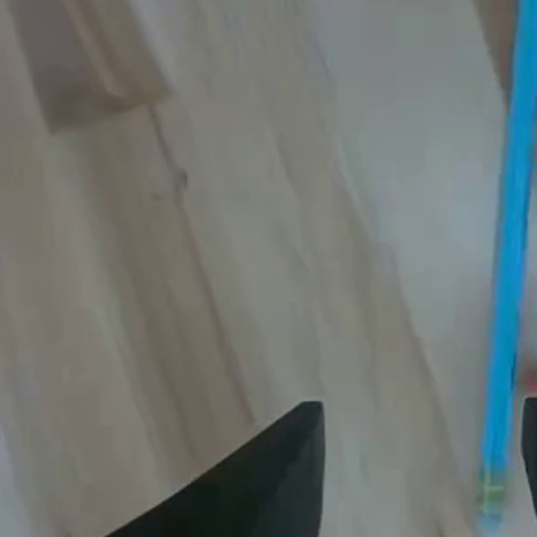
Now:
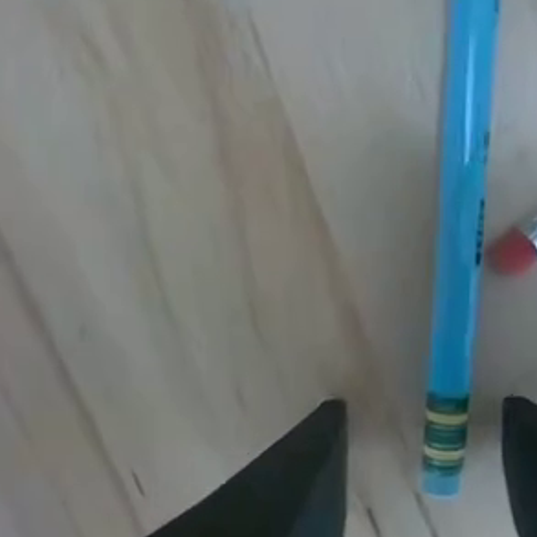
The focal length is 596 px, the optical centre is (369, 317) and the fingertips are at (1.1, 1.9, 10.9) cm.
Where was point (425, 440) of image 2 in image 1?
[480, 501]
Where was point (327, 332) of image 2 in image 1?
[425, 432]
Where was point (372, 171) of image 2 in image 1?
[452, 332]
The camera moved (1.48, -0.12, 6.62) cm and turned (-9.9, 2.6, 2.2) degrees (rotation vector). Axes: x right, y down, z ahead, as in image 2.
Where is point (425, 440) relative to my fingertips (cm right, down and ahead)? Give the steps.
In image 1: (480, 501)
Lens distortion: small
Without the rotation = (480, 501) rotated by (9.9, -2.6, -2.2) degrees = (453, 388)
Shift in y = 388 − 440 = -52 px
Pixels from centre = 388 − 317 = 71 px
Depth = (focal length × move down − pixels from centre × move ahead) / shift = (596 × (-0.12) − 71 × 6.62) / (-52) = (-71.52 − 470.02) / (-52) = -541.54 / (-52) = 10.4 cm
Right of the camera = (x − centre x) × depth / focal length = (425 − 369) × 10.4 / 596 = 1.0 cm
Down from the camera = (y − centre y) × depth / focal length = (440 − 317) × 10.4 / 596 = 2.1 cm
Offset = (right, down, depth) − fingertips = (1.0, 2.1, 10.4) − (1.1, 1.9, 10.9) = (-0.1, 0.2, -0.5) cm
Between the fingers? yes
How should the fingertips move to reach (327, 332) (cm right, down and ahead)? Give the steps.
In image 1: (425, 432)
Lens distortion: small
Without the rotation = (425, 432) rotated by (9.9, -2.6, -2.2) degrees = (399, 326)
Shift in x = 399 − 327 = 72 px
Pixels from centre = 399 − 369 = 30 px
Depth = (focal length × move right − pixels from centre × move ahead) / shift = (596 × 1.48 − 30 × 6.62) / 72 = (882.08 − 198.6) / 72 = 683.48 / 72 = 9.5 cm
Right of the camera = (x − centre x) × depth / focal length = (327 − 369) × 9.5 / 596 = -0.7 cm
Down from the camera = (y − centre y) × depth / focal length = (332 − 317) × 9.5 / 596 = 0.2 cm
Offset = (right, down, depth) − fingertips = (-0.7, 0.2, 9.5) − (1.1, 1.9, 10.9) = (-1.8, -1.7, -1.4) cm
Between the fingers? no
